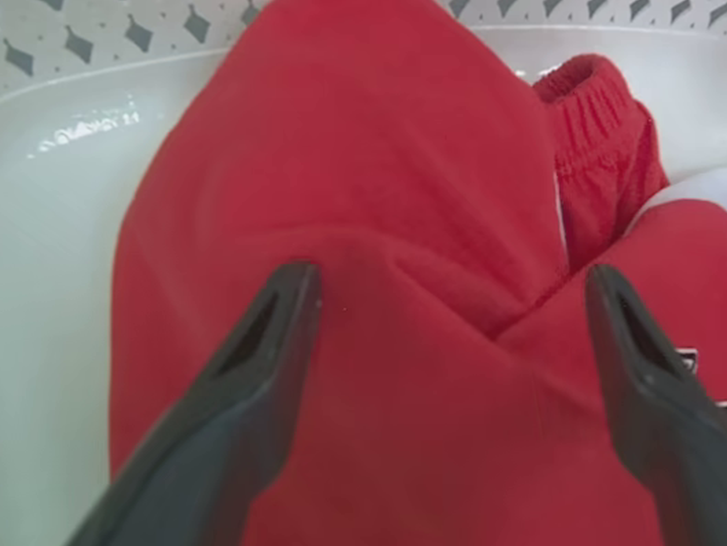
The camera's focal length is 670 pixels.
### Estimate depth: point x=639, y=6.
16.8 cm, roughly.

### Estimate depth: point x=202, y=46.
15.9 cm, roughly.

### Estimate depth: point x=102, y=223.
15.6 cm, roughly.

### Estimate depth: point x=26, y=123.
15.2 cm, roughly.

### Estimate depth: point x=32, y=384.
15.4 cm, roughly.

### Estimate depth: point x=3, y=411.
15.3 cm, roughly.

